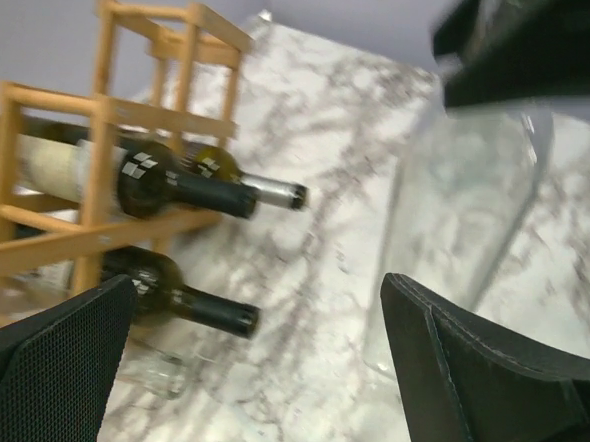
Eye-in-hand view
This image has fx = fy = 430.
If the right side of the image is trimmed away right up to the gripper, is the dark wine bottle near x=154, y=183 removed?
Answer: no
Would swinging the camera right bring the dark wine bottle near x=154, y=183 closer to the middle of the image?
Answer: no
